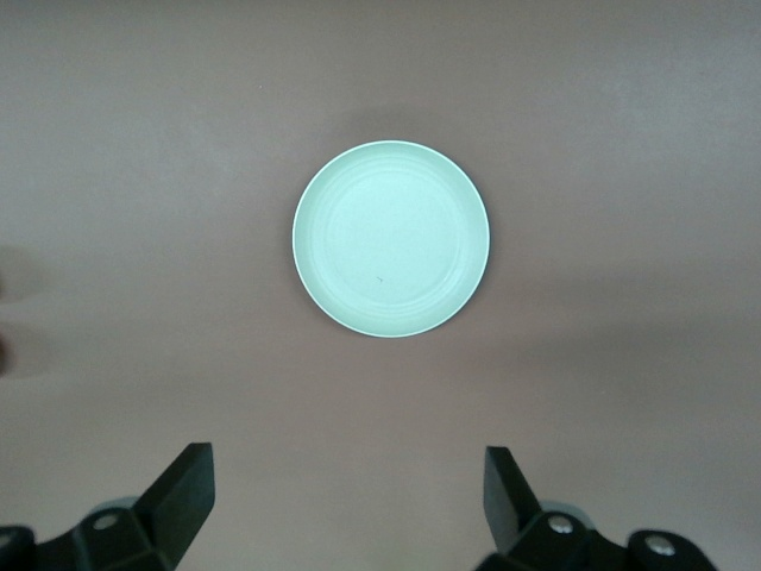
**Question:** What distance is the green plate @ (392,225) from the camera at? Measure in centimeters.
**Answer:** 54.5 cm

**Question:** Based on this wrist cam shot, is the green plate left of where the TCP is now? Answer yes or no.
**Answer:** no

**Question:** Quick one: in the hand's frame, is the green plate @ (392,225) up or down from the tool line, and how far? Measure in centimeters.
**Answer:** 8.8 cm up

